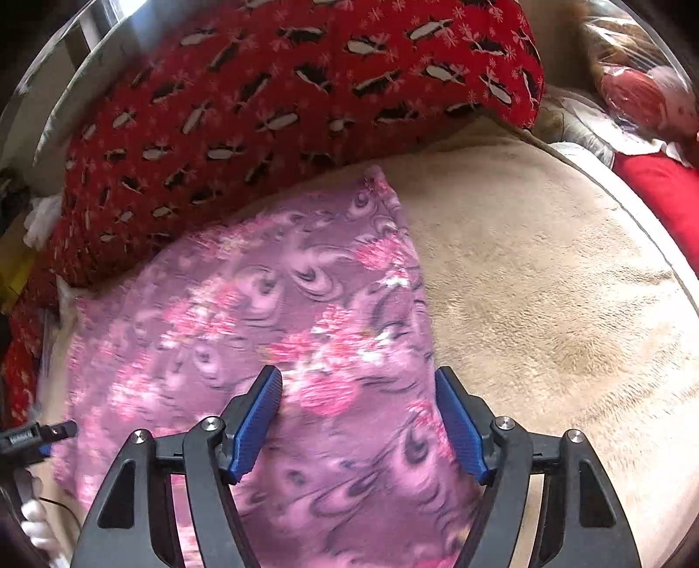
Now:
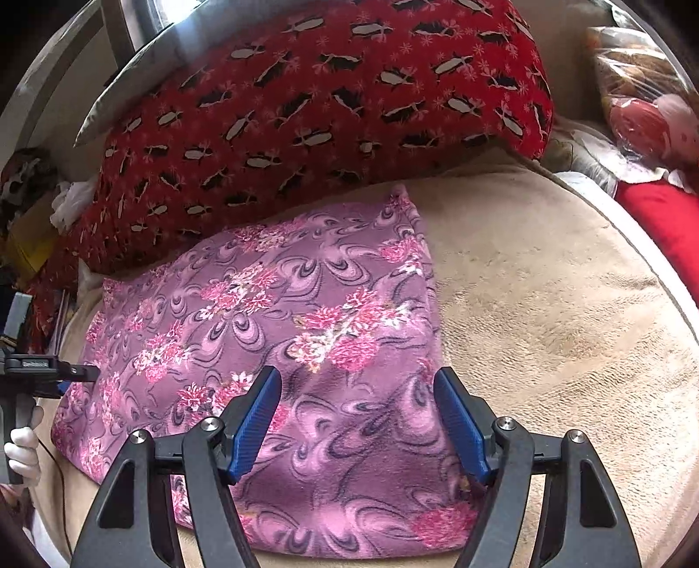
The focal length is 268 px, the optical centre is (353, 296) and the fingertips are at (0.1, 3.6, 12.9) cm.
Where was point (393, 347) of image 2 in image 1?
[376, 390]
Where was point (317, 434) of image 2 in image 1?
[297, 489]
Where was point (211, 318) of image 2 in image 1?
[171, 346]
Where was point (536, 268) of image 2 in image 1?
[541, 263]
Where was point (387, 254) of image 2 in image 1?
[363, 256]
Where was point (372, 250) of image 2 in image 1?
[345, 252]
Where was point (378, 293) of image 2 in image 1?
[354, 316]
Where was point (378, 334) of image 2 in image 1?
[356, 372]
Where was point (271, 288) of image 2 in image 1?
[231, 308]
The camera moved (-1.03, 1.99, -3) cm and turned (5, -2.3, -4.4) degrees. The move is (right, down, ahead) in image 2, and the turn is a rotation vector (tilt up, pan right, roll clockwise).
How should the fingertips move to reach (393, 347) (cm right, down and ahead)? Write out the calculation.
Match in image 1: (376, 390)
Lens distortion: small
Without the rotation = (376, 390) rotated by (-5, 2.3, 4.4) degrees = (379, 420)
Shift in y = 420 − 347 = 73 px
Pixels from centre = 420 − 296 = 124 px
Depth = (focal length × move down − pixels from centre × move ahead) ÷ shift = (268 × 1.99 − 124 × (-3)) ÷ 73 = (533.32 − (-372)) ÷ 73 = 905.32 ÷ 73 = 12.4 cm
Right of the camera = (x − centre x) × depth ÷ focal length = (393 − 353) × 12.4 ÷ 268 = 1.9 cm
Down from the camera = (y − centre y) × depth ÷ focal length = (347 − 296) × 12.4 ÷ 268 = 2.4 cm
From the fingertips = (right, down, depth) − fingertips = (1.9, 2.4, 12.4) − (0.1, 3.6, 12.9) = (1.8, -1.2, -0.5) cm
Would closing now pinch that exact spot? maybe
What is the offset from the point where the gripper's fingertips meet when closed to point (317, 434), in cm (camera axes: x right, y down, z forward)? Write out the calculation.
Match in image 1: (297, 489)
Lens distortion: too large to triangulate
Depth ≈ 11.1 cm
Right of the camera ≈ -1.6 cm
Down from the camera ≈ 6.4 cm
From the fingertips = (right, down, depth) − fingertips = (-1.6, 6.4, 11.1) − (0.1, 3.6, 12.9) = (-1.7, 2.8, -1.8) cm
Would closing now pinch that exact spot? no
